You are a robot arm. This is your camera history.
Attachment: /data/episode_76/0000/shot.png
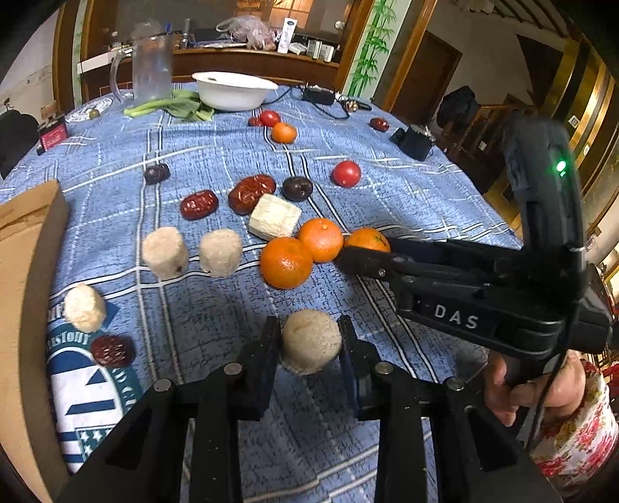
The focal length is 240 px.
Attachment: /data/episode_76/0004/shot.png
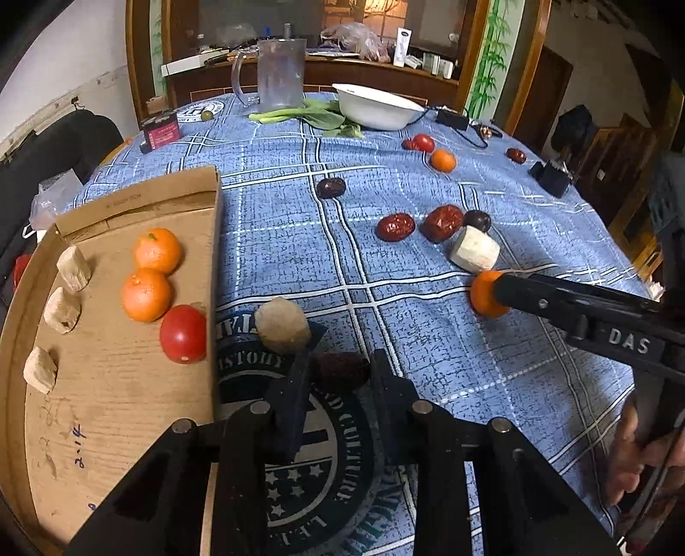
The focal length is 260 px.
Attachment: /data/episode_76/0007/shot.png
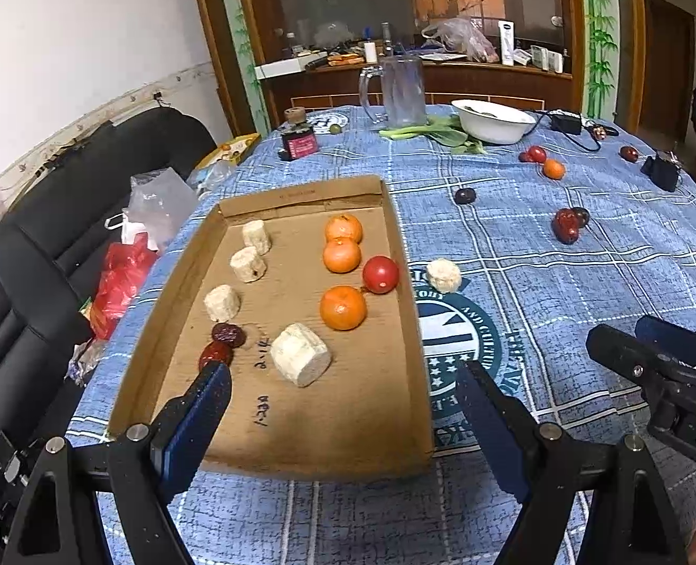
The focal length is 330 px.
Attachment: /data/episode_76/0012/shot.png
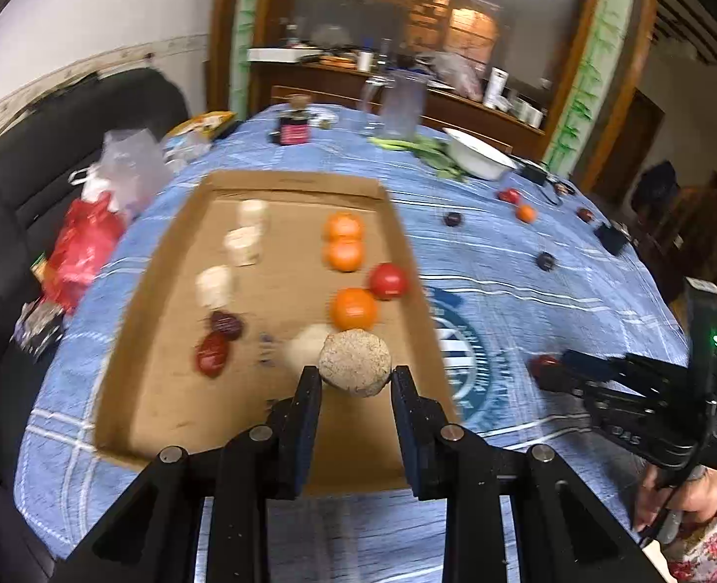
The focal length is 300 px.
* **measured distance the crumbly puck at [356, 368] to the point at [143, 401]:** 15.1 centimetres.
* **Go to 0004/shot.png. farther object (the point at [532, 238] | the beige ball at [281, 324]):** The point at [532, 238].
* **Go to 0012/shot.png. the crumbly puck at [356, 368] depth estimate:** 11.4 centimetres.
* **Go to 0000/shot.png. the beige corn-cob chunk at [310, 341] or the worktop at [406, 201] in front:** The beige corn-cob chunk.
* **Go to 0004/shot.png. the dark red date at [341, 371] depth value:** 11.4 centimetres.
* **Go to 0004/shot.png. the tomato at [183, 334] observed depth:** 11.0 centimetres.
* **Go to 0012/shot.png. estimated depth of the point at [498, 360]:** 23.5 centimetres.
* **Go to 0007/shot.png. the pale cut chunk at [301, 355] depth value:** 19.8 centimetres.
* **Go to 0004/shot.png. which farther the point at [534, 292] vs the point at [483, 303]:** The point at [483, 303].
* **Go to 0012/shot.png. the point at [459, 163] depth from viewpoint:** 49.7 centimetres.
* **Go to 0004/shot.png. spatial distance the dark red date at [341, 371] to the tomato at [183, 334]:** 7.8 centimetres.
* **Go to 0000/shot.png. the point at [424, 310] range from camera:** 9.0 centimetres.
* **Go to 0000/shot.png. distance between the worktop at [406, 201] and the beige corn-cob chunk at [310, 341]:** 22.7 centimetres.
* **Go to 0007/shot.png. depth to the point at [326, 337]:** 24.2 centimetres.
